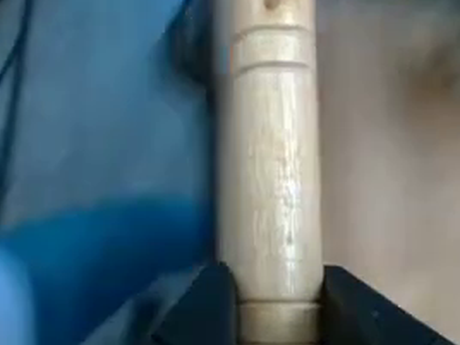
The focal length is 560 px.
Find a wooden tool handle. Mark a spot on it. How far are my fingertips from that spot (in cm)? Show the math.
Where the fingertips would meet: pixel (283, 284), depth ≈ 10.9 cm
Wooden tool handle: pixel (272, 230), depth ≈ 9.7 cm
Ahead = object depth - fingertip depth = 9.7 - 10.9 = -1.2 cm
Right of the fingertips ≈ -0.3 cm
Down from the fingertips ≈ -1.1 cm
Straight-line distance = sqrt(ahead^2 + right^2 + down^2) = sqrt((-1.2)^2 + (-0.3)^2 + (-1.1)^2) = 1.7 cm
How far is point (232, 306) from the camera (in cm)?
8.6
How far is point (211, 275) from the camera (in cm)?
9.7
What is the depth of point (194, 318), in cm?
8.0
